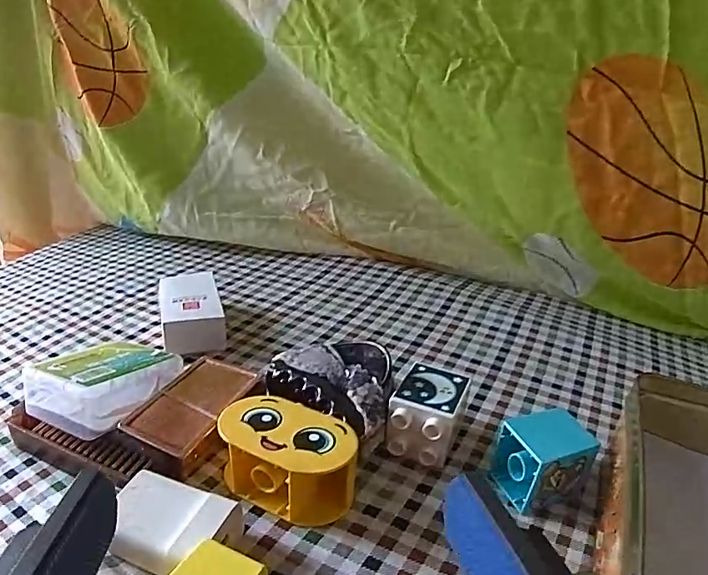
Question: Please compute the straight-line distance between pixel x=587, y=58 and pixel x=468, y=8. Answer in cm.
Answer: The distance from pixel x=587, y=58 to pixel x=468, y=8 is 8.9 cm.

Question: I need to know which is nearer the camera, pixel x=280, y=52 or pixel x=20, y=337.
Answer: Between pixel x=280, y=52 and pixel x=20, y=337, the one closer to the camera is pixel x=20, y=337.

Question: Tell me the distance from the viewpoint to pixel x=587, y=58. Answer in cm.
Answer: From where the picture was taken, pixel x=587, y=58 is about 30.5 cm away.

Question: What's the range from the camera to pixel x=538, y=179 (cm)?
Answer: Pixel x=538, y=179 sits 35.3 cm from the camera.

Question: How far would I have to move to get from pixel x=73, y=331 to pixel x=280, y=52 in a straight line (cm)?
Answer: Taking depth into account, pixel x=73, y=331 and pixel x=280, y=52 are 28.3 cm apart.

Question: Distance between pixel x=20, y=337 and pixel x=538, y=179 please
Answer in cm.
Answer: The estimated distance from pixel x=538, y=179 to pixel x=20, y=337 is 40.0 cm.

